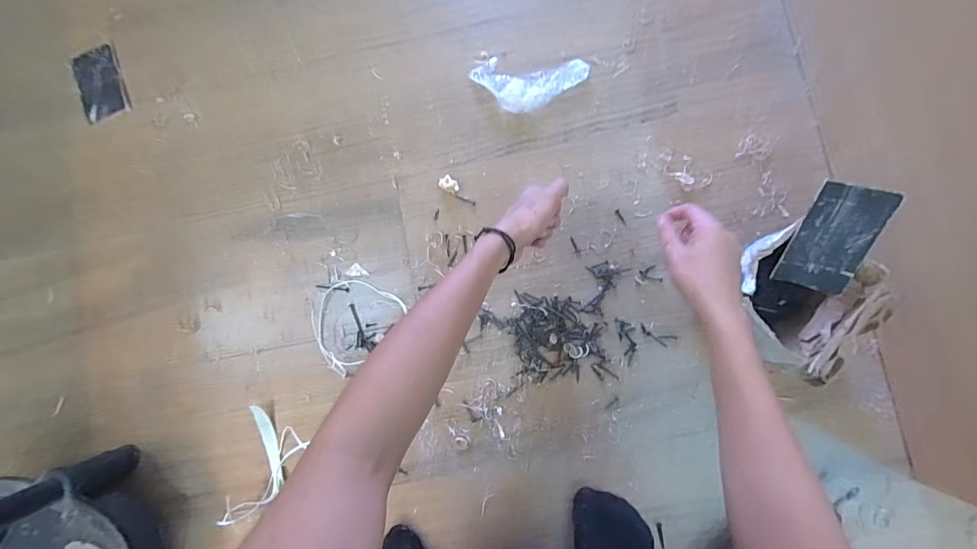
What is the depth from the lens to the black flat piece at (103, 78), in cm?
61.0
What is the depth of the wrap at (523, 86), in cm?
55.9
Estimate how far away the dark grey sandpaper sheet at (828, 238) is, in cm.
42.1
